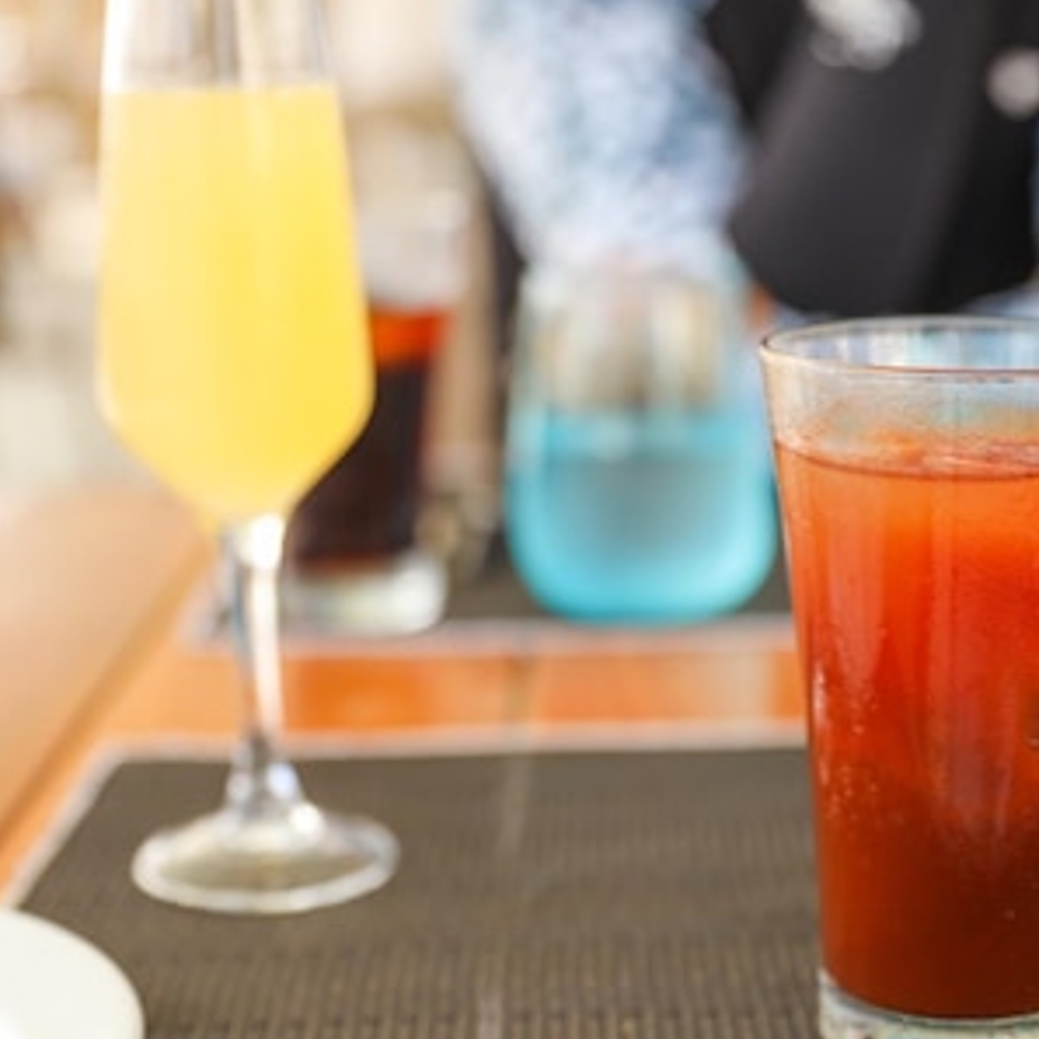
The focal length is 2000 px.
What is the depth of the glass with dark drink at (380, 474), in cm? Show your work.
Edges: (389, 199), (361, 633)
Actual size ≈ 22.9 cm
Size in the image = √((389 − 361)² + (633 − 199)²) = 435 px
Distance = focal length × actual size / size in the image = 2000 × 22.9 / 435 = 105.3 cm
